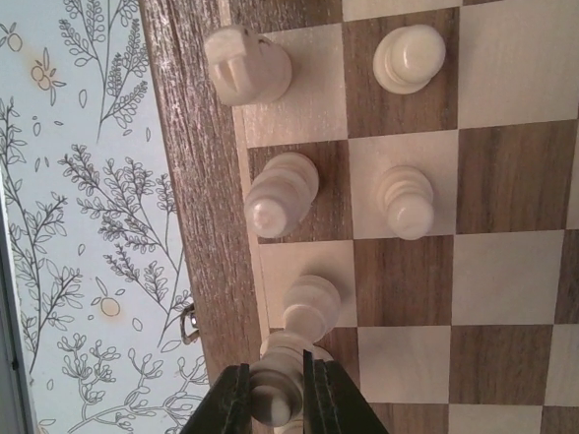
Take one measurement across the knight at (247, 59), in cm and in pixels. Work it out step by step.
Physical size ≈ 1.5 cm
Edge pixels: (242, 27), (256, 102)
Size in pixels = √((256 - 242)² + (102 - 27)²) = 76 px
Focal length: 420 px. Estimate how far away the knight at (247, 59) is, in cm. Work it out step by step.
Depth = focal length × physical size / size in pixels = 420 × 1.5 / 76 = 8.3 cm
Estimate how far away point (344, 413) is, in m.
0.065
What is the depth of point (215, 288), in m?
0.145
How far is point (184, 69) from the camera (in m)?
0.123
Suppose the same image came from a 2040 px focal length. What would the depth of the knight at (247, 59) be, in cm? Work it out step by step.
Depth = focal length × physical size / size in pixels = 2040 × 1.5 / 76 = 40.3 cm
